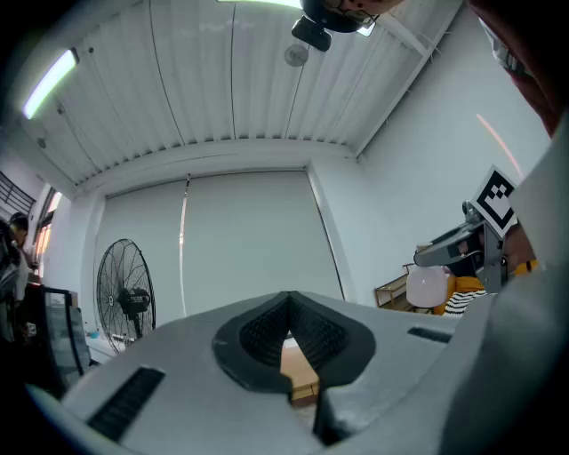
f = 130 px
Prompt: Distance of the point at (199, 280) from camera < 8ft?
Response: yes

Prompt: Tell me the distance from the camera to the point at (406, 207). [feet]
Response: 5.2ft

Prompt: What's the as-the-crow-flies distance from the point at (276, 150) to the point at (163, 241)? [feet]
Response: 6.3ft

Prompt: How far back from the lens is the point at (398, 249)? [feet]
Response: 5.5ft

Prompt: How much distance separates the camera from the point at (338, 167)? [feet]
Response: 6.6ft

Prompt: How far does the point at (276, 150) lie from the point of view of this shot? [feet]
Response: 5.8ft

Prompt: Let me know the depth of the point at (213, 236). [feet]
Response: 4.7ft

